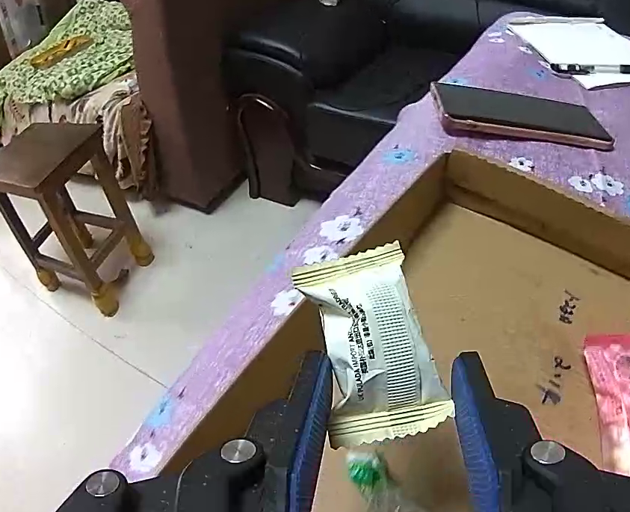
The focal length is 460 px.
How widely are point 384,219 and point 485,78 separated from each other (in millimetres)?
280

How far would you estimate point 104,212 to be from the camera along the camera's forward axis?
154.8cm

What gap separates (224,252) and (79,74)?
880 millimetres

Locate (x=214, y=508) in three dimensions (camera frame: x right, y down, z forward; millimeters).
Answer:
(-18, 42, 67)

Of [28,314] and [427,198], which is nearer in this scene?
[427,198]

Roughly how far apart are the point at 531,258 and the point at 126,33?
2.128 metres

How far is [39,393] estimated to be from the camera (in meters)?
1.100

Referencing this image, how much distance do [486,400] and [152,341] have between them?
47.82 inches

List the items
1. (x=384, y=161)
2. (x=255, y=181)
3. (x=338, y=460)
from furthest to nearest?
(x=255, y=181) → (x=384, y=161) → (x=338, y=460)

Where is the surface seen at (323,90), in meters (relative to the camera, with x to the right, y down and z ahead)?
(0.015, -0.440, 1.175)

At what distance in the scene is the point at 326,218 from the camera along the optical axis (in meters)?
0.294

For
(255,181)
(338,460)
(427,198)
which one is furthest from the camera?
(255,181)

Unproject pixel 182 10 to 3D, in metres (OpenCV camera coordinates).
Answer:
(-0.362, -0.617, 1.027)

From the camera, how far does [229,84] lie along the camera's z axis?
1.289m

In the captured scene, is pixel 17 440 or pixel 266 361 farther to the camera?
pixel 17 440

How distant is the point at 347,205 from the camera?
300 mm

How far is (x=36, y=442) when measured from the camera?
99.8 centimetres

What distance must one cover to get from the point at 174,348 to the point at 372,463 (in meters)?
1.093

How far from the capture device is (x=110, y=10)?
1933 mm

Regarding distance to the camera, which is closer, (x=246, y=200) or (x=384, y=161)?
(x=384, y=161)

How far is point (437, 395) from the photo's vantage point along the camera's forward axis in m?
0.114

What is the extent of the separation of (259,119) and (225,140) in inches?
5.84

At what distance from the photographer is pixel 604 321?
212mm
